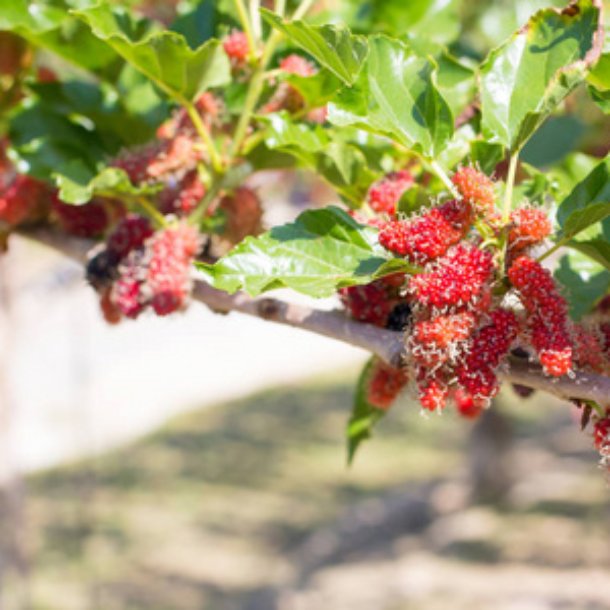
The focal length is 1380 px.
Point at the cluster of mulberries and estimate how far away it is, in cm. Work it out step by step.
Location: (464, 291)
Edge pixels: (405, 171), (499, 387)
Apparent span = √((499 - 405)² + (387 - 171)²) = 236 px
True span ≈ 5.1 cm
Distance = focal length × true span / apparent span = 1380 × 5.1 / 236 = 29.8 cm
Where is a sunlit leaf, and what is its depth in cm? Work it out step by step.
Location: (303, 257)
Edge pixels: (202, 271), (405, 263)
Apparent span = √((405 - 202)² + (271 - 263)²) = 203 px
True span ≈ 4.5 cm
Distance = focal length × true span / apparent span = 1380 × 4.5 / 203 = 30.6 cm
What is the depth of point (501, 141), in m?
0.313
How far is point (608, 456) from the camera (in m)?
0.306
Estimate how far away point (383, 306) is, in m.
0.349
